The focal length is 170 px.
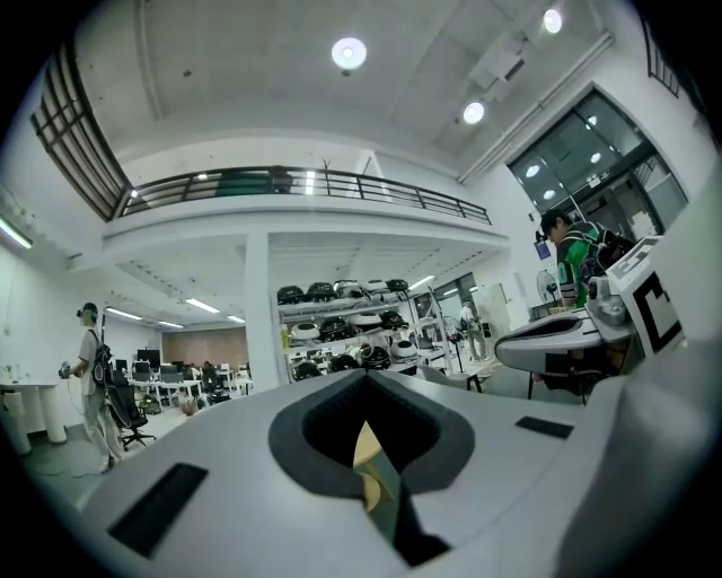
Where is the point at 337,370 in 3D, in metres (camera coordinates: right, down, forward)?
(-0.273, 0.869, 1.647)

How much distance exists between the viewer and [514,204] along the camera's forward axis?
314.1 cm

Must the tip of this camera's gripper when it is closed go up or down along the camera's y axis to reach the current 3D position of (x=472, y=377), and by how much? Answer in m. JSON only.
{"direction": "down", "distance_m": 0.688}

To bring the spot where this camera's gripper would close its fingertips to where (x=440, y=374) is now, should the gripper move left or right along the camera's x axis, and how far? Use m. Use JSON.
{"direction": "right", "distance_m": 0.605}

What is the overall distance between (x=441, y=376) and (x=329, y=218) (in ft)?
6.389

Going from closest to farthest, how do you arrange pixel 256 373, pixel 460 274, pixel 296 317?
pixel 256 373
pixel 296 317
pixel 460 274

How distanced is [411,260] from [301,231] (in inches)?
107.23

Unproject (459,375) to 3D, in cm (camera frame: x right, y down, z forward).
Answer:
(82.6, 76.8, 127.0)

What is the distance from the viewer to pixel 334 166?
3682 mm

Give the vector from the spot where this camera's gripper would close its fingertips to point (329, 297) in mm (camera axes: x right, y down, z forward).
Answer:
(-354, 53, 1583)

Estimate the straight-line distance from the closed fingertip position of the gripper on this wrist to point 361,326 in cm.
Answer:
170.7

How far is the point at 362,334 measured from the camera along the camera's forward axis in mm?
1715

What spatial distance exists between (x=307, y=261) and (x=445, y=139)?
4.891 meters

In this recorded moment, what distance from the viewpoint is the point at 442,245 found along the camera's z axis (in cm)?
273.7

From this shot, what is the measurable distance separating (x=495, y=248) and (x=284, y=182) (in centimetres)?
446.0

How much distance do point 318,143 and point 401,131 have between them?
2.070 m

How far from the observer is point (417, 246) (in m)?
3.167

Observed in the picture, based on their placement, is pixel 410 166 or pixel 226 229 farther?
pixel 410 166

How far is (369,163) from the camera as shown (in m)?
3.445

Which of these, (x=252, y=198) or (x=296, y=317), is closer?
(x=252, y=198)

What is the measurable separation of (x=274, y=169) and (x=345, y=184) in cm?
110.4

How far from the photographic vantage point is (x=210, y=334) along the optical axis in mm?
4849

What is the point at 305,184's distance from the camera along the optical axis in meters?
2.175

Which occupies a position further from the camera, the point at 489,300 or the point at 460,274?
the point at 460,274

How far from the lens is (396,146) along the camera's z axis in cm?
320.8

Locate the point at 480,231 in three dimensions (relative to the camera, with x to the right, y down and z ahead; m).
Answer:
(2.377, -1.132, 3.029)

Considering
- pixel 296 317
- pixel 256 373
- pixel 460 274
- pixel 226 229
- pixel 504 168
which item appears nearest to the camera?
pixel 256 373
